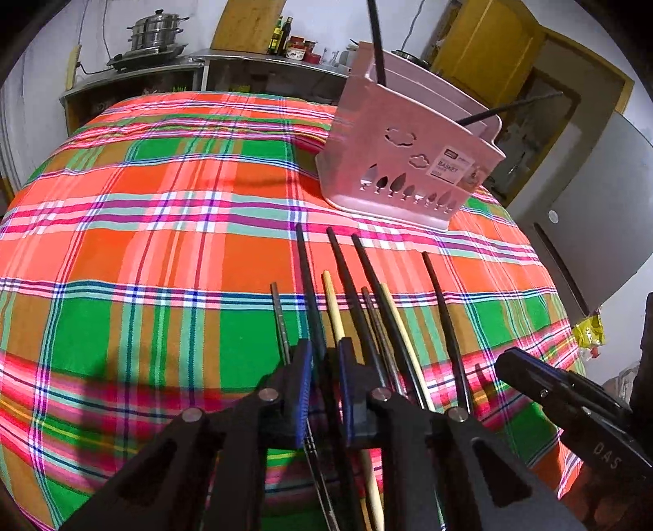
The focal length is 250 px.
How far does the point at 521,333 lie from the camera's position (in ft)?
0.627

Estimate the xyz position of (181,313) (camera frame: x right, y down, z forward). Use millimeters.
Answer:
(-73, 17, 115)

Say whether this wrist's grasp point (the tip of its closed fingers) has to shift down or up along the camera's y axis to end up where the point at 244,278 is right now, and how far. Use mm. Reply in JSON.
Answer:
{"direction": "up", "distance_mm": 36}

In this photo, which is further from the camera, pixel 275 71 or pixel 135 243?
pixel 275 71

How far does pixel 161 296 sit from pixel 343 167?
15.8 cm

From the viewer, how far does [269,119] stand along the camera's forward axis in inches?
11.17

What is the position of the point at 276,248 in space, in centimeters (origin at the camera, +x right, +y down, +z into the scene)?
(-2.9, -2.0, 15.8)

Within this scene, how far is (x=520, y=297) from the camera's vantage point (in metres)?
0.223

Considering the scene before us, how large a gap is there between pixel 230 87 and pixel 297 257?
1.407m

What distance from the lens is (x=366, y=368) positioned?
0.095 metres

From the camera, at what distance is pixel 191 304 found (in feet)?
0.394

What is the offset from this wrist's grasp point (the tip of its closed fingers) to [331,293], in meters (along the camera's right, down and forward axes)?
(0.005, -0.027, 0.021)

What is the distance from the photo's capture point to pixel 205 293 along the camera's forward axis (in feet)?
0.414

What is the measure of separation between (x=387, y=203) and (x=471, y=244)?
0.119 metres

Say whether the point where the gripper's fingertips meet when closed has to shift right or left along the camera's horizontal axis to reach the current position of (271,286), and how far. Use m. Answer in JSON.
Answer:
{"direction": "left", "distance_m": 0.029}

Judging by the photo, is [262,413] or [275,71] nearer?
[262,413]

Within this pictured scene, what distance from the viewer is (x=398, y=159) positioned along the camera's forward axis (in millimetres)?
173

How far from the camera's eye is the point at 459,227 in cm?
25.8

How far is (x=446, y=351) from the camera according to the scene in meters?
0.154

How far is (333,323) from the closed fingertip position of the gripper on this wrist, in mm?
16

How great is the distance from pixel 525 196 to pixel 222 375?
3185mm

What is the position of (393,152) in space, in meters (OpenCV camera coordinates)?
(0.053, -0.097, 0.168)

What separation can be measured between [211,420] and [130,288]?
92 millimetres

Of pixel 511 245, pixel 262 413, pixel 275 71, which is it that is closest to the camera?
pixel 262 413

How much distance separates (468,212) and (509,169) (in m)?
3.938

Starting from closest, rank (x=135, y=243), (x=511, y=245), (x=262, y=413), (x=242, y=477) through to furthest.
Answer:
1. (x=242, y=477)
2. (x=262, y=413)
3. (x=135, y=243)
4. (x=511, y=245)

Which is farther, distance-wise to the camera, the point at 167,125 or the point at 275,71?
the point at 275,71
